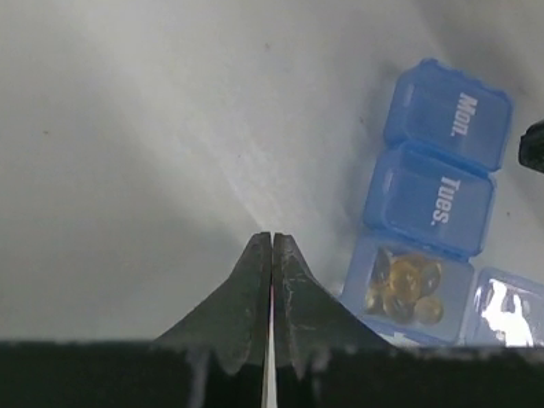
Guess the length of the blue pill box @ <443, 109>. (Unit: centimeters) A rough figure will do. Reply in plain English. Along its longest axis, the blue pill box @ <443, 109> measures 4 cm.
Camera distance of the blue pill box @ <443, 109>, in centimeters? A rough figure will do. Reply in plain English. The blue pill box @ <443, 109> sits 17 cm from the camera.
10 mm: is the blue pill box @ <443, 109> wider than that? yes
